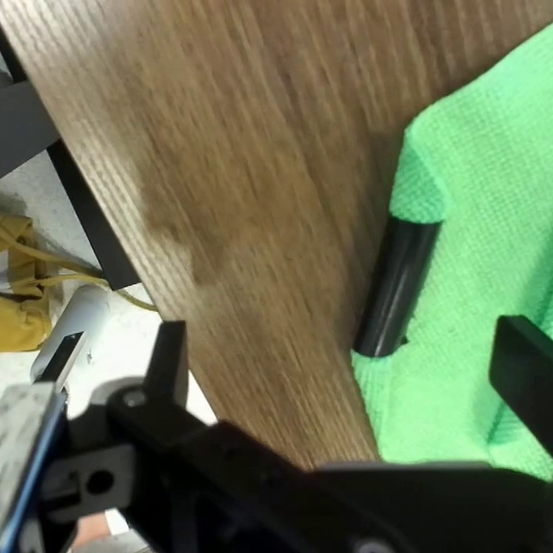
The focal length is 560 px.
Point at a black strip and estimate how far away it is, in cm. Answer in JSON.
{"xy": [402, 258], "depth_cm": 17.5}
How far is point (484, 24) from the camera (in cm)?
16.0
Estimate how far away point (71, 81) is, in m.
0.17
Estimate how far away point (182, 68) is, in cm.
16.4
